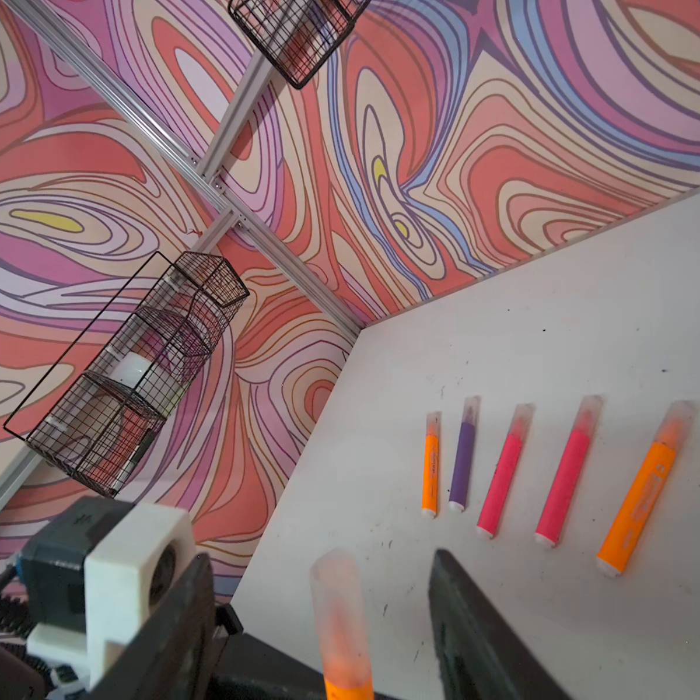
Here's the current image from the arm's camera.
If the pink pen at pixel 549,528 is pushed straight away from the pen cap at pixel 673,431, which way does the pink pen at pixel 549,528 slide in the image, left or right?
left
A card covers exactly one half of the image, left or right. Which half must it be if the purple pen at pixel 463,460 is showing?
left
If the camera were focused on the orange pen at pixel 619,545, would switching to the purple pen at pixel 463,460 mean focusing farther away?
yes
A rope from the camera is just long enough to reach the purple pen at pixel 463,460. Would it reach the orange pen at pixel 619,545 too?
yes
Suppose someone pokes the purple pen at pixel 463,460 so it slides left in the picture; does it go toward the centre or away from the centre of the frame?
toward the centre
